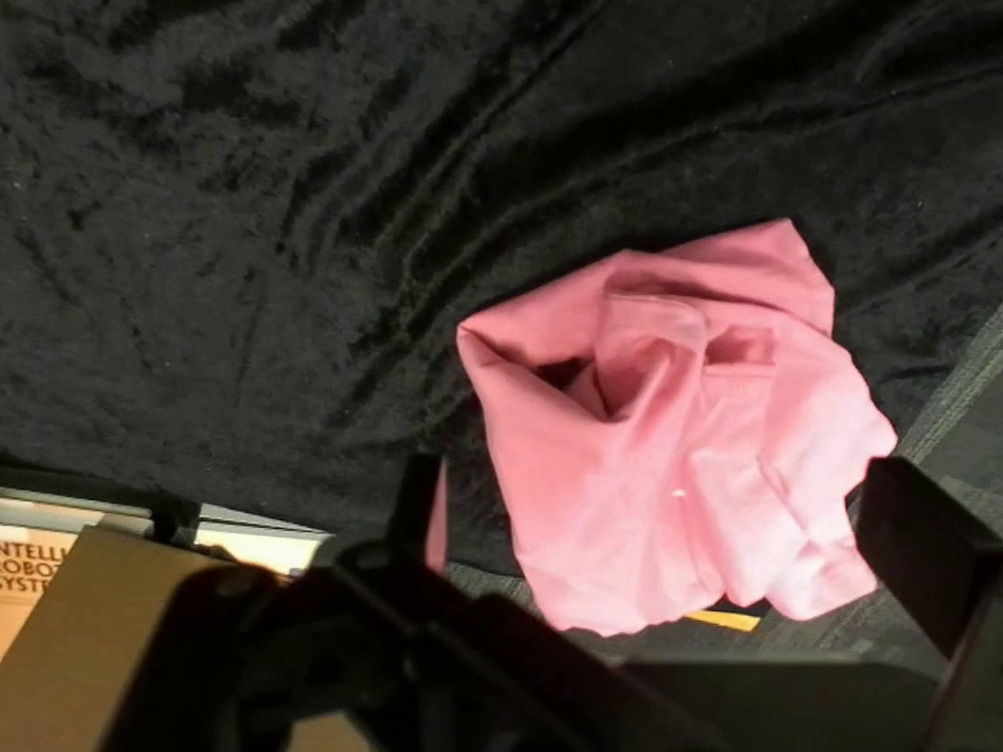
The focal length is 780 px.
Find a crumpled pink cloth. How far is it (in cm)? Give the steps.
Pixel: (679, 445)
Edges: (501, 494), (869, 393)
Apparent span = √((869 − 501)² + (494 − 393)²) = 382 px
True span ≈ 16.8 cm
Depth = focal length × true span / apparent span = 780 × 16.8 / 382 = 34.3 cm
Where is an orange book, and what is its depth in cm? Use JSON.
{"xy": [14, 593], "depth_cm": 87.7}
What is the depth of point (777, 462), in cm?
34.5
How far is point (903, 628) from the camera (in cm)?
181.4
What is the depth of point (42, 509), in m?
0.85
